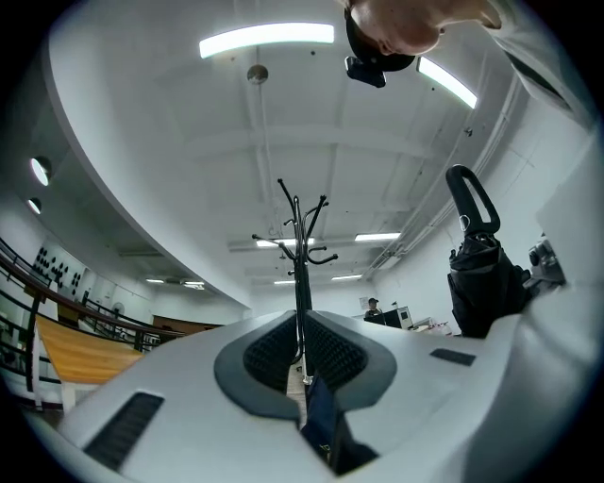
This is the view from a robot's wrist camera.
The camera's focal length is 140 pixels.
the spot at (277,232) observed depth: 12.9 ft
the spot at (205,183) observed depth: 8.5 ft
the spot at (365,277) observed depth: 20.6 ft
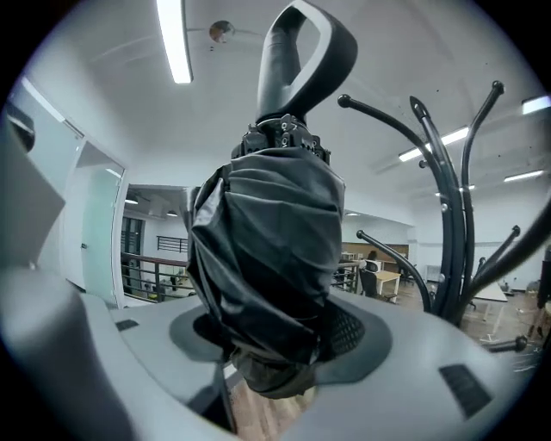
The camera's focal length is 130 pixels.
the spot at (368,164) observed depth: 9.8 ft
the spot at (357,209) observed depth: 9.4 ft
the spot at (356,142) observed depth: 7.9 ft
